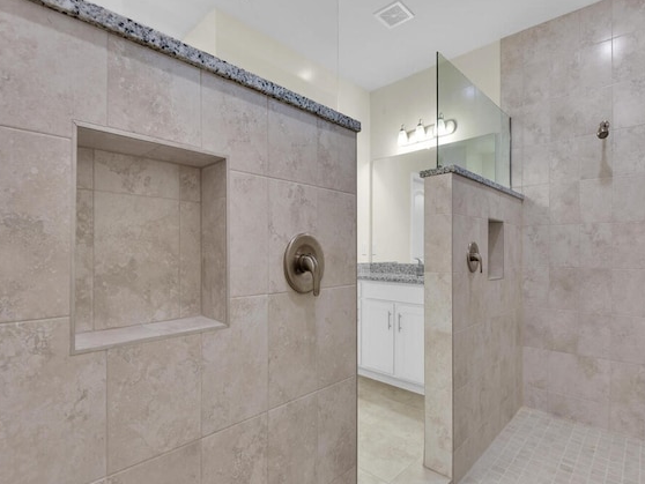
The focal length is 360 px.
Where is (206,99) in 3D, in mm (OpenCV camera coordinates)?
(-269, -328, 837)

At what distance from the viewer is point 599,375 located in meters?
2.29

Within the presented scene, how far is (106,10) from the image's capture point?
68 cm

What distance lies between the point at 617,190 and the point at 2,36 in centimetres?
290

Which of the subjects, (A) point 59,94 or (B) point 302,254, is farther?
(B) point 302,254

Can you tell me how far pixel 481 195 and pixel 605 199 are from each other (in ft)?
3.16

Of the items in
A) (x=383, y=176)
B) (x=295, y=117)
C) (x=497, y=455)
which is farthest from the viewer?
(x=383, y=176)

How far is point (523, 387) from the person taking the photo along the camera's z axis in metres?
2.57

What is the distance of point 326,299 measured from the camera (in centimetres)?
112

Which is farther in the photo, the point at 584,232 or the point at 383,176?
the point at 383,176

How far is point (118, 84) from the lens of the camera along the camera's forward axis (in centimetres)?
70

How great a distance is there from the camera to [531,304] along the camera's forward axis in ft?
8.42

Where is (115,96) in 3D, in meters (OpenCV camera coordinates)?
(-0.40, -0.28, 0.69)

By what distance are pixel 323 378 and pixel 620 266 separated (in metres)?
2.21

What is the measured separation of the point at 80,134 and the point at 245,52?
0.60m

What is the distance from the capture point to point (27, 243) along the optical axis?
595 mm

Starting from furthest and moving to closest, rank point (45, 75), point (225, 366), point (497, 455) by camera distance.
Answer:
point (497, 455) > point (225, 366) > point (45, 75)

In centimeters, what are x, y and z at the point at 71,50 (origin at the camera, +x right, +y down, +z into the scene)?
(-44, -34, 64)

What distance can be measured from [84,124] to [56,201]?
149mm

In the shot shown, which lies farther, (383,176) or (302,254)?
(383,176)

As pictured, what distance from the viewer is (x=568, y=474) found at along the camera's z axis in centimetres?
178

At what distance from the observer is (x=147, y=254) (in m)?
0.84

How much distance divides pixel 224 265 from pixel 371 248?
2709 millimetres
